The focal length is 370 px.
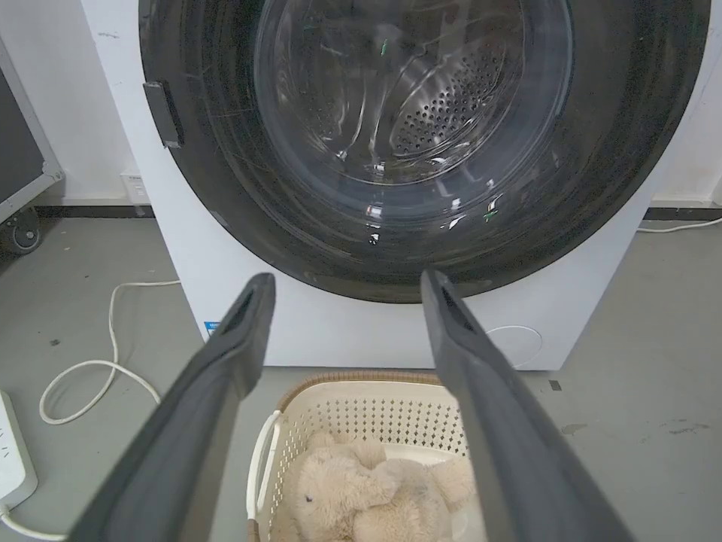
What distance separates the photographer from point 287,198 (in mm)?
422

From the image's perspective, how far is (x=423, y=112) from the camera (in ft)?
1.35

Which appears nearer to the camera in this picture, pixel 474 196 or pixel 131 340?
pixel 474 196

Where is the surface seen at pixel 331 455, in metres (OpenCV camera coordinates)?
(-0.037, 0.227, 0.456)

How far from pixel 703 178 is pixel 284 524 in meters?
1.28

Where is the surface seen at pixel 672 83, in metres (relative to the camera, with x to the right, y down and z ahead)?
(0.266, -0.160, 0.299)

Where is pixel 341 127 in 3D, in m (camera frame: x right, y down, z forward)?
(-0.024, -0.166, 0.423)

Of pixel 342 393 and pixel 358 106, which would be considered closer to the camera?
pixel 358 106

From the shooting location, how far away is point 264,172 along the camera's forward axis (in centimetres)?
40.3

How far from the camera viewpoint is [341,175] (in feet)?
1.50

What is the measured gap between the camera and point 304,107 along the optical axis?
400mm

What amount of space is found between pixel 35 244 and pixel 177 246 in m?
0.86

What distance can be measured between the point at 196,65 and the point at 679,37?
16.31 inches

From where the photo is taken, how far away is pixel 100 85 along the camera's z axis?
0.87 m

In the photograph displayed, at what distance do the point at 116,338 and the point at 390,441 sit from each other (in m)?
0.59

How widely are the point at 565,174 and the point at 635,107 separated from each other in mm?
79

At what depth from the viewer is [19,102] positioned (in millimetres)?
870

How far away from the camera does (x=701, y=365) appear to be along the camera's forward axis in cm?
67.3

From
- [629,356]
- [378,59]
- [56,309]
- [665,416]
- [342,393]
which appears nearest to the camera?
[378,59]

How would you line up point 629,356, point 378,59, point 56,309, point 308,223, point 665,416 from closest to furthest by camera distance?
1. point 378,59
2. point 308,223
3. point 665,416
4. point 629,356
5. point 56,309

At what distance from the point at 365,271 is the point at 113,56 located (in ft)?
1.12

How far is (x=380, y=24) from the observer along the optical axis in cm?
35.3

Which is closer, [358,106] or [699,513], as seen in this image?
[358,106]
